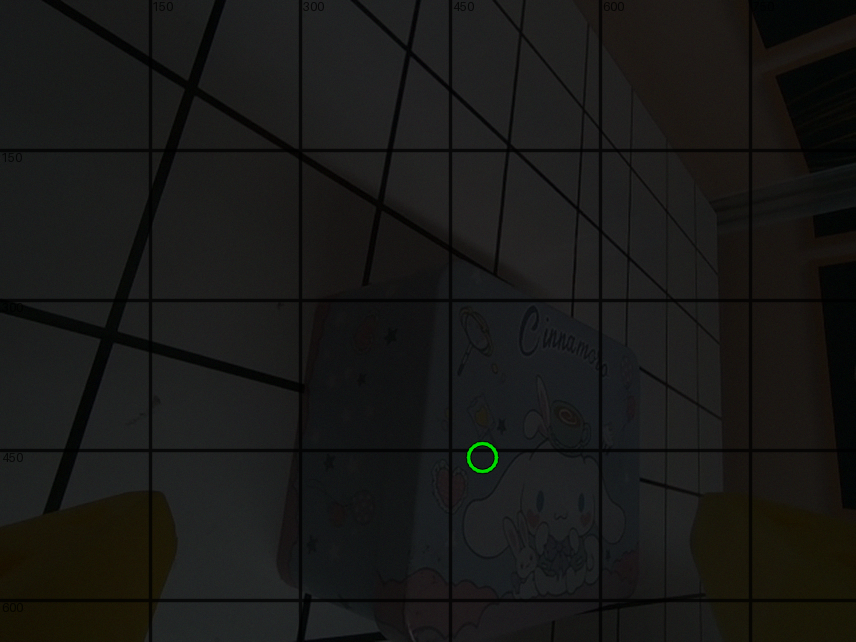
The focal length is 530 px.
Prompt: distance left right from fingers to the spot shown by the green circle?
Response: Right: 18mm

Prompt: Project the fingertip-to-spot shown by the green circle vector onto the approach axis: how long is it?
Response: 79mm

